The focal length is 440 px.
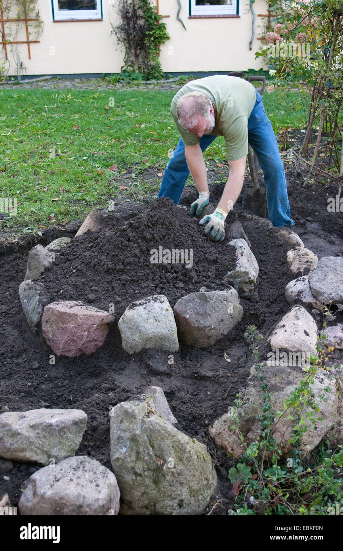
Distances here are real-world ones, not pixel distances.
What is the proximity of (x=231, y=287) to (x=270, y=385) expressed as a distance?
35.3 inches

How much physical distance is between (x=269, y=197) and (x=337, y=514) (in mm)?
3027

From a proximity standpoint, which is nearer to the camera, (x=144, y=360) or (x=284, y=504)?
(x=284, y=504)

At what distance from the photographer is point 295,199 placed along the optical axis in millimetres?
5148

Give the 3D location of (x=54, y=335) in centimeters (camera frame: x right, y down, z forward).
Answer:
(-72, 37, 276)

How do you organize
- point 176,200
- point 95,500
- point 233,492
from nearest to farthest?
point 95,500 < point 233,492 < point 176,200

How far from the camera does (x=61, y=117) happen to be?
7.64 m

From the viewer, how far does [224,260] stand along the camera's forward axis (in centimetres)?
330

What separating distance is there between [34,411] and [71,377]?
1.79 feet

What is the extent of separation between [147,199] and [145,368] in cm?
247

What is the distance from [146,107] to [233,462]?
7.44 metres

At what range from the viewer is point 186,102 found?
122 inches

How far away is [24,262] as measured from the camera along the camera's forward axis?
389 centimetres

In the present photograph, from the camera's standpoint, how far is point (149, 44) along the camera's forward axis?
10.8m

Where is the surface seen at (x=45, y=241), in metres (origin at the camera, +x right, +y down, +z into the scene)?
(-1.17, -0.32, 4.12)

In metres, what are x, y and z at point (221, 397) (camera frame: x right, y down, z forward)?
(0.27, 0.66, 2.41)

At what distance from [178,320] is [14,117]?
6291mm

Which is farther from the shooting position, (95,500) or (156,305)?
(156,305)

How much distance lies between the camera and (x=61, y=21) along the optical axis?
10.8 meters

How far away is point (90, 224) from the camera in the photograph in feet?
12.4

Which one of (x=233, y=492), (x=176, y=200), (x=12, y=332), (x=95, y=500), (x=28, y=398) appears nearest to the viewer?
(x=95, y=500)

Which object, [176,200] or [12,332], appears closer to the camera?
[12,332]

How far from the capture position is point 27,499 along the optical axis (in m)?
1.80
